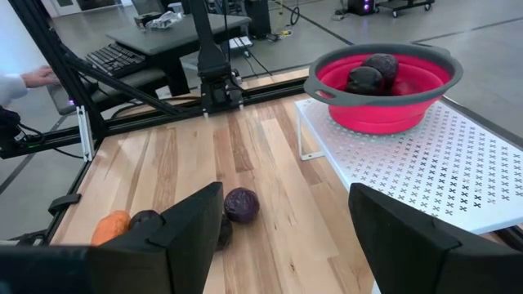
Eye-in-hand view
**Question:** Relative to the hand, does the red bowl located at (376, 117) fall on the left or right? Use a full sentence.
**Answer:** Horizontally, the red bowl located at (376, 117) is offset from the gripper to the right.

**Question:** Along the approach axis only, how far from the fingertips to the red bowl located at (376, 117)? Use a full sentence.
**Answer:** The along-axis distance from the fingertips to the red bowl located at (376, 117) works out to 245 mm.

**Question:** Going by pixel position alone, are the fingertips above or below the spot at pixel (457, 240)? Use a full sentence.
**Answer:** The fingertips appear above the spot at pixel (457, 240) in the photo.

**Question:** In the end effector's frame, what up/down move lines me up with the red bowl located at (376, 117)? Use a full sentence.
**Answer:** The gripper's vertical error to the red bowl located at (376, 117), expressed in its own frame, is 30 mm down.

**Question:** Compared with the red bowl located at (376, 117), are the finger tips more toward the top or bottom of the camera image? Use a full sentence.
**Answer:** The finger tips are closer to the bottom edge than the red bowl located at (376, 117).

